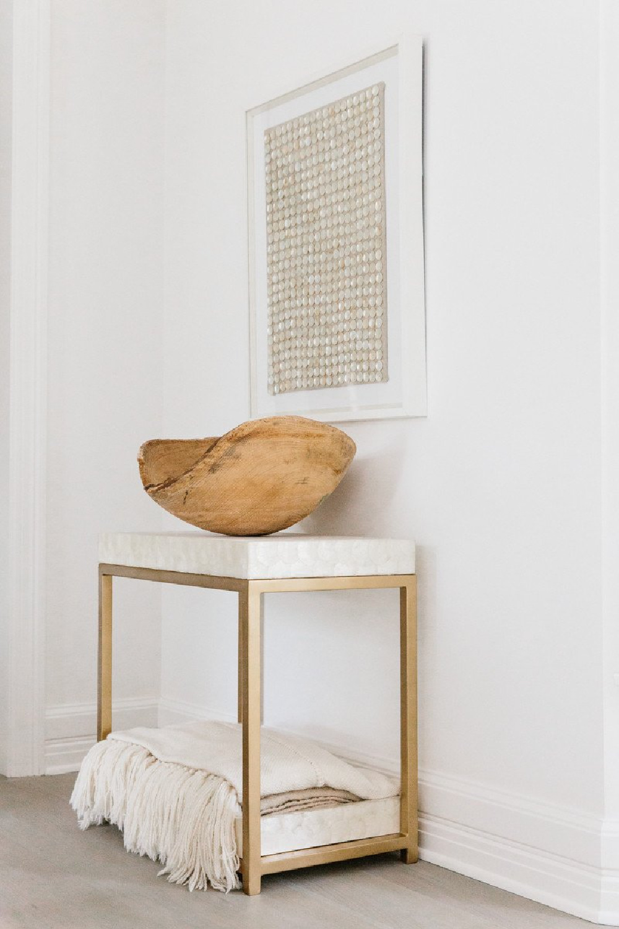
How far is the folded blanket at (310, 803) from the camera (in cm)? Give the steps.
Edges: (259, 808), (355, 795)
Physical size ≈ 17.6 cm
Size in the image = √((355 − 259)² + (808 − 795)²) = 97 px
Focal length ≈ 1060 px
Distance from the camera = focal length × physical size ÷ size in the image = 1060 × 17.6 ÷ 97 = 192.3 cm
